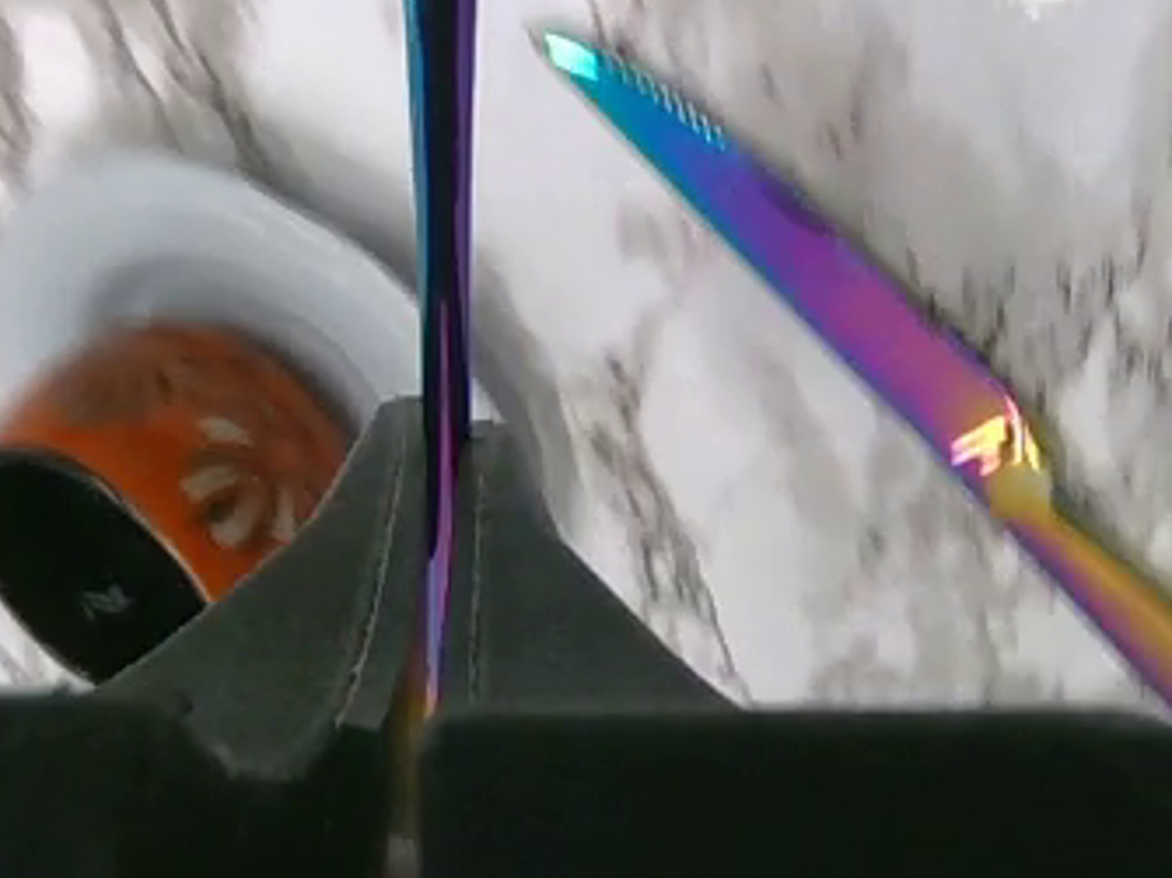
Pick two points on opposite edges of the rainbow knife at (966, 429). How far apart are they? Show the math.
Actual span ~ 1.7 cm
Opposite edges: (939, 456), (1005, 393)
Apparent span = sqrt((1005 - 939)**2 + (456 - 393)**2) = 91 px
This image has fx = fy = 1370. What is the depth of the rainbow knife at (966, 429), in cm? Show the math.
Distance = focal length * actual span / apparent span = 1370 * 1.7 / 91 = 25.6 cm
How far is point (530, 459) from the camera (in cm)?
30.4
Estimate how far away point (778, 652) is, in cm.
30.1
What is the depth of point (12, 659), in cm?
47.5
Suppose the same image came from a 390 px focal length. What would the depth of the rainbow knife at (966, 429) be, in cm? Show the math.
Distance = focal length * actual span / apparent span = 390 * 1.7 / 91 = 7.3 cm
